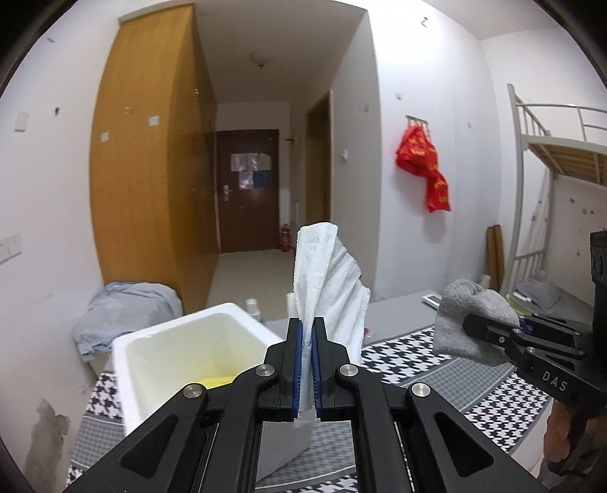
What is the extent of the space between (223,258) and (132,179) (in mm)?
2566

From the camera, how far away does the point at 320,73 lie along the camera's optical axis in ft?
6.35

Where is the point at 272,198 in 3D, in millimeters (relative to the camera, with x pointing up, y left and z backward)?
(1088, 535, -3748)

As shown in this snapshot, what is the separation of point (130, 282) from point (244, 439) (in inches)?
62.72

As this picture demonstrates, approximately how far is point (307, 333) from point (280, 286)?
2.47m

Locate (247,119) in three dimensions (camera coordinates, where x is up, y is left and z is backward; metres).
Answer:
(2.379, 0.953, -3.220)

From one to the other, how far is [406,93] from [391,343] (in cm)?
160.1

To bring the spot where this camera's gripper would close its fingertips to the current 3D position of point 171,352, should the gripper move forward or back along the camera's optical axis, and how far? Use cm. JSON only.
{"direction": "forward", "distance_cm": 11.8}

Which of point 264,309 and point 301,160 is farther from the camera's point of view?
point 301,160

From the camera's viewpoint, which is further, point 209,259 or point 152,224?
point 209,259

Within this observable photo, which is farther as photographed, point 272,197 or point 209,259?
point 272,197

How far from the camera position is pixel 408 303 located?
62.7cm

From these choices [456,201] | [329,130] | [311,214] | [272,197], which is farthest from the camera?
[272,197]

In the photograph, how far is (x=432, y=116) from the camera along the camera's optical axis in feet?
4.17

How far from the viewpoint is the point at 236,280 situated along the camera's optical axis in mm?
2719

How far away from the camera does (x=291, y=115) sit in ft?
10.68

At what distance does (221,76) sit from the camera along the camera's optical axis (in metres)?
2.08

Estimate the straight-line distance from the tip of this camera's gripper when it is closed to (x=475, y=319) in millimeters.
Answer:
137

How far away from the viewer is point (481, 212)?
167.3 centimetres

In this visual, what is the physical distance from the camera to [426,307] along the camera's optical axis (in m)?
0.60

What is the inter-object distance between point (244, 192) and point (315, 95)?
6.406 feet

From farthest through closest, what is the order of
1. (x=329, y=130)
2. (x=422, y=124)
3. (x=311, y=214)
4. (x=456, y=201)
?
1. (x=311, y=214)
2. (x=329, y=130)
3. (x=456, y=201)
4. (x=422, y=124)

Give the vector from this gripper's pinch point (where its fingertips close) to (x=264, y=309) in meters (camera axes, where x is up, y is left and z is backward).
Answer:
(-0.377, 0.374, -1.955)

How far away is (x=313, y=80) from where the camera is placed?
216.7cm

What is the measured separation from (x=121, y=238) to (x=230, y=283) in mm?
1578

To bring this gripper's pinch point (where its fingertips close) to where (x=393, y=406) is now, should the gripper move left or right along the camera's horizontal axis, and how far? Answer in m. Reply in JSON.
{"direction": "right", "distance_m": 0.030}

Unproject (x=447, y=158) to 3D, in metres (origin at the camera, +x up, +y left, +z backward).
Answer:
(0.804, -1.087, -1.407)
